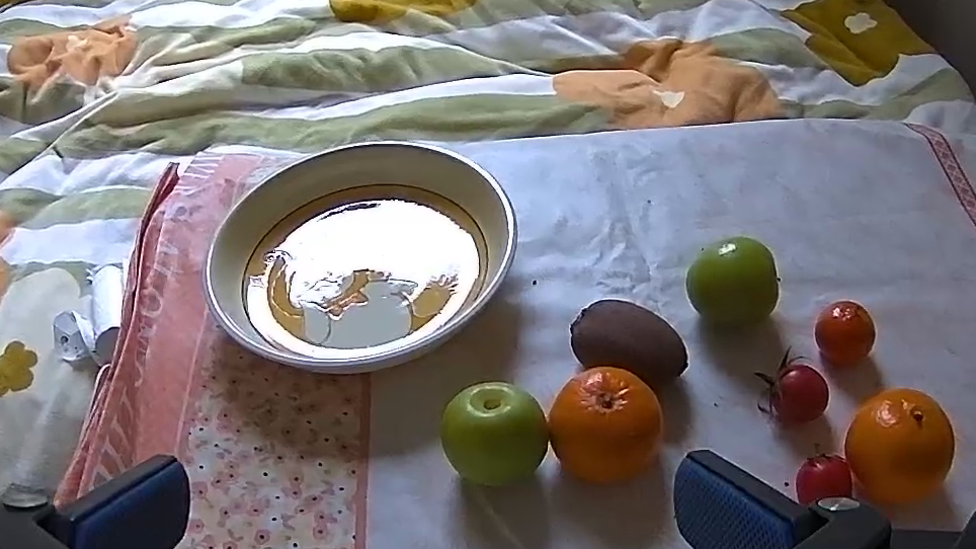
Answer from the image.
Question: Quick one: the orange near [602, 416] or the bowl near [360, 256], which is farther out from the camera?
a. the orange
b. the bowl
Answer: b

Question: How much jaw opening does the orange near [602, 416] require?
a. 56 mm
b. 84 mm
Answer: a

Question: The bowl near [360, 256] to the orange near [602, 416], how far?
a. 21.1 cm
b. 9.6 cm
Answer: a

